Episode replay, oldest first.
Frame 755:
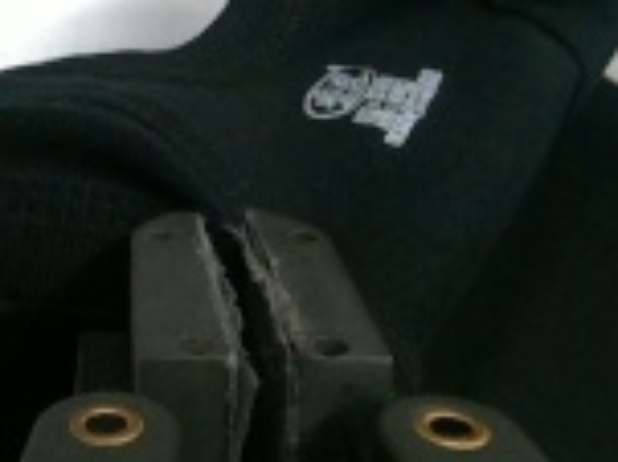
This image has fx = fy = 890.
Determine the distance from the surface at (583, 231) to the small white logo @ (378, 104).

About 14.0 centimetres.

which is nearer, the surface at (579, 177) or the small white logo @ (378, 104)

The small white logo @ (378, 104).

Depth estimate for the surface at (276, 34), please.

About 18.0 centimetres.

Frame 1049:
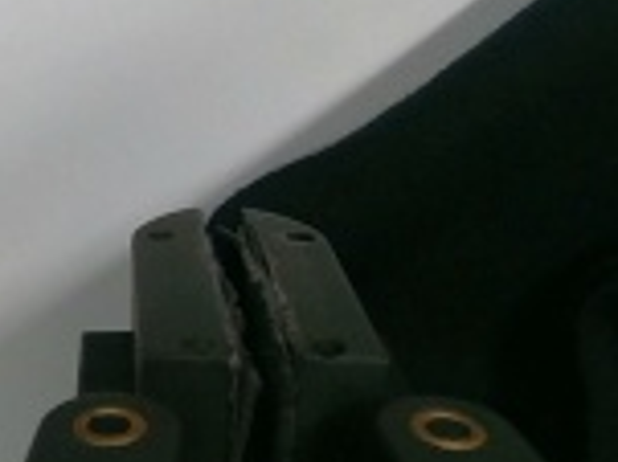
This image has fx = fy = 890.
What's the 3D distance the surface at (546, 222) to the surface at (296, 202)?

About 5.9 centimetres.

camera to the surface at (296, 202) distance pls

About 19.3 centimetres.

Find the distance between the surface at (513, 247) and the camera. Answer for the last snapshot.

About 21.0 centimetres.

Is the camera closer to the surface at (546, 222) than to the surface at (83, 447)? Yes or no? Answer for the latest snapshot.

No.

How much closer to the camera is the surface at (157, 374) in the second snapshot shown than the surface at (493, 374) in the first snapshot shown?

16.2 centimetres.

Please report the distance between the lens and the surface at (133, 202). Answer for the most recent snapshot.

About 19.9 centimetres.

